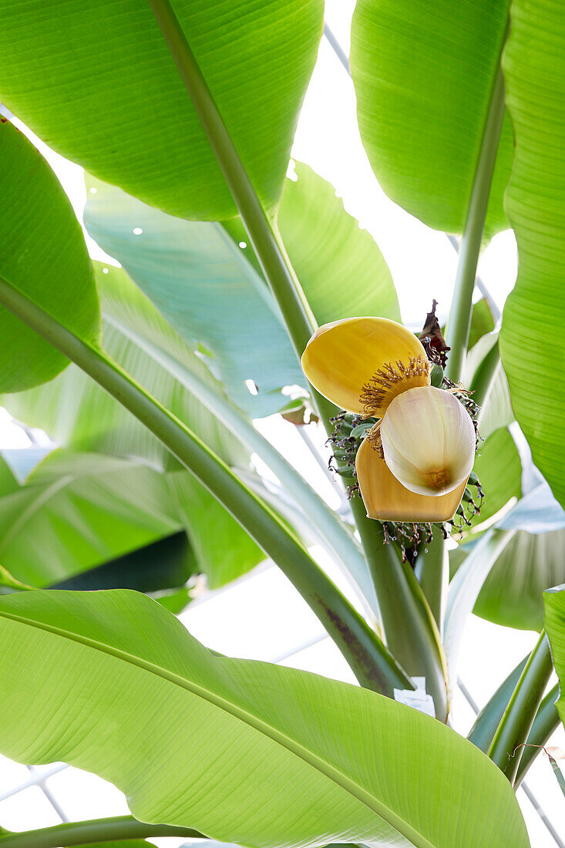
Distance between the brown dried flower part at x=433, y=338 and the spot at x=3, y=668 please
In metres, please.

about 0.602 metres

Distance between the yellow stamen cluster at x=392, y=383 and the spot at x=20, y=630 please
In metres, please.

about 0.469 metres

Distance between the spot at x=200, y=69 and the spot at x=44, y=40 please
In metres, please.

about 0.202 metres

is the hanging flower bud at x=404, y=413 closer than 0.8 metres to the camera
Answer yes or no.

no

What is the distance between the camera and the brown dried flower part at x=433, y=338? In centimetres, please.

about 121.6 centimetres

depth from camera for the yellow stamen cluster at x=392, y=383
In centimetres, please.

about 108.1 centimetres

